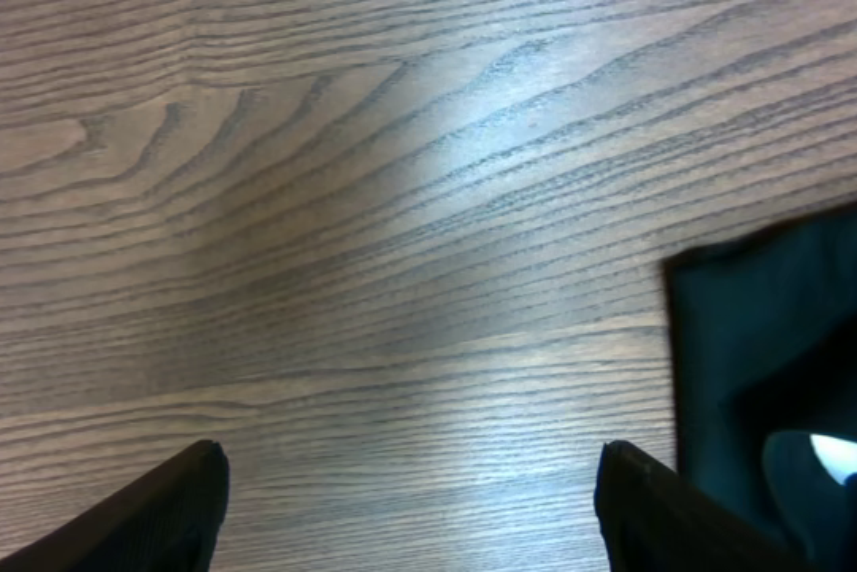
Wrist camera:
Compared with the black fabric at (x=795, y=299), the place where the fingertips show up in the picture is lower.
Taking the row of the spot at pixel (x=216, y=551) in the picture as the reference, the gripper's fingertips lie above it.
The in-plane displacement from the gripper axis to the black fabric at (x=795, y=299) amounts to 167 mm right and 30 mm down.
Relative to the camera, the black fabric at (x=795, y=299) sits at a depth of 222 mm.
